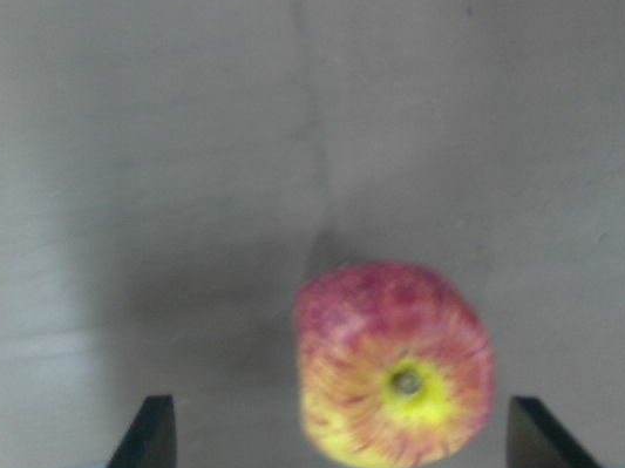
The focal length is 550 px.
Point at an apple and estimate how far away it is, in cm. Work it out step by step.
Pixel: (396, 364)
Opposite edges: (299, 373), (492, 358)
Span in pixels = √((492 - 299)² + (373 - 358)²) = 194 px
Actual span ≈ 5.8 cm
Distance from the camera = focal length · actual span / span in pixels = 550 · 5.8 / 194 = 16.4 cm
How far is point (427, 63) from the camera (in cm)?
20.2
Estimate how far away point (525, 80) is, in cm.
20.4
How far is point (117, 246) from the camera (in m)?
0.216
